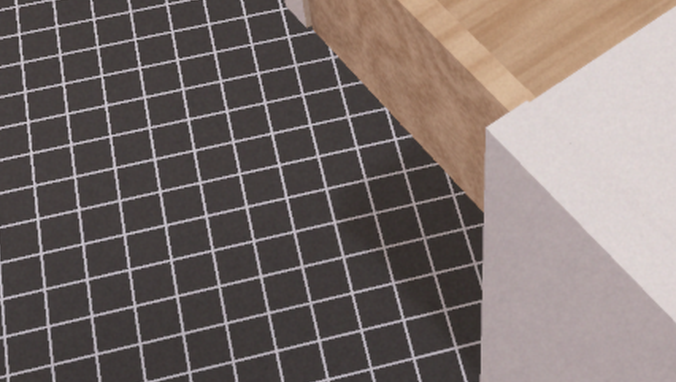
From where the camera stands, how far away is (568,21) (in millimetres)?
413

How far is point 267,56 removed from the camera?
25.91 inches

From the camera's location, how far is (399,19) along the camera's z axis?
35.5cm

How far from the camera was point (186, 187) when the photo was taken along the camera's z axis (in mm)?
621

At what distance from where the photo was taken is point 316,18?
41.4 cm

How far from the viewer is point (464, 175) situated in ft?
1.242

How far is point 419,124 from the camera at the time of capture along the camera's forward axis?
38.7cm
